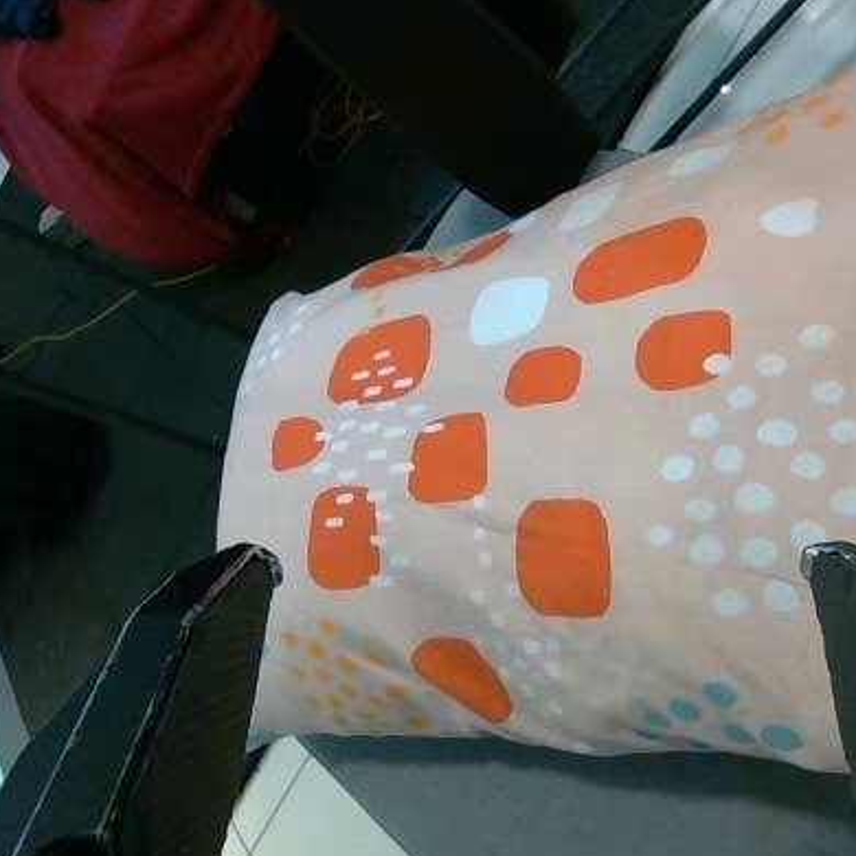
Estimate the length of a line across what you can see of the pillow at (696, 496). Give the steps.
Physical size ≈ 36.0 cm
Edge pixels: (696, 139), (696, 749)
Apparent size = 749 − 139 = 610 px
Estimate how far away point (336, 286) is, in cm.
75.6
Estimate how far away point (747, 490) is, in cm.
42.4
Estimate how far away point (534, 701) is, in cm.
52.0
